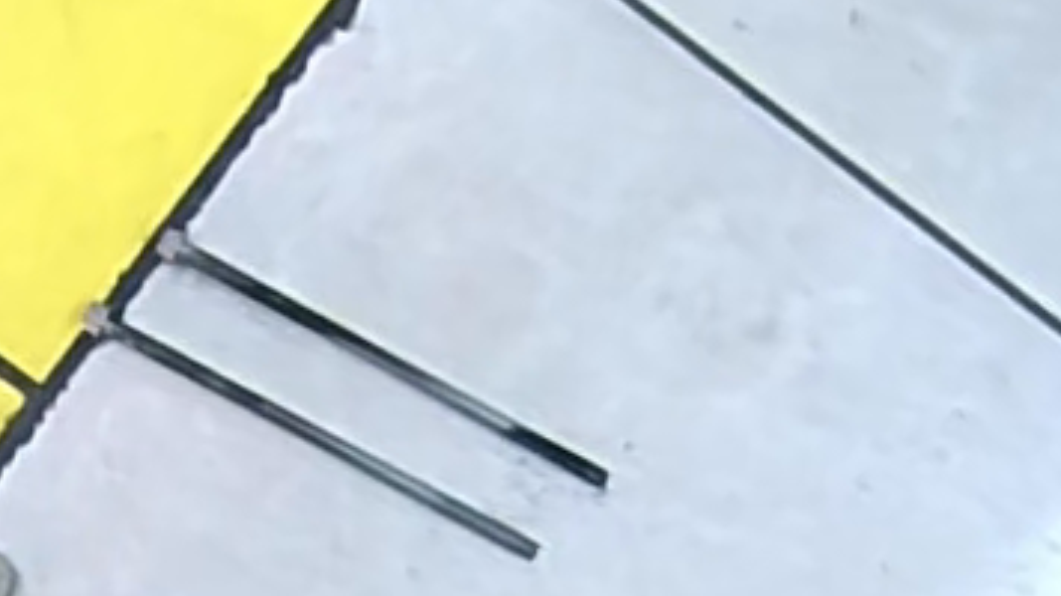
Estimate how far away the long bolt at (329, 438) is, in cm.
40.7
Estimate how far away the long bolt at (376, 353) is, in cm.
40.7
